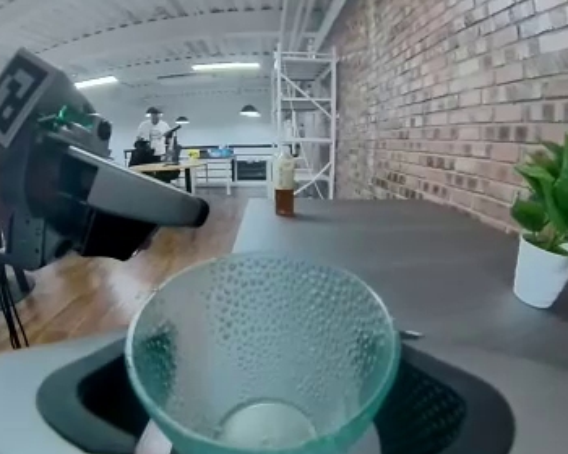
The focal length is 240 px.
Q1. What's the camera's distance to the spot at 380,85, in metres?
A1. 1.36 m

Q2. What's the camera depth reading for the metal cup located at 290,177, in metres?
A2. There isn't a metal cup in this view.

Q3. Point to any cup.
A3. 265,357

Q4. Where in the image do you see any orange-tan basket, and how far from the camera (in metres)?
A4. I don't see the orange-tan basket anywhere in the frame.

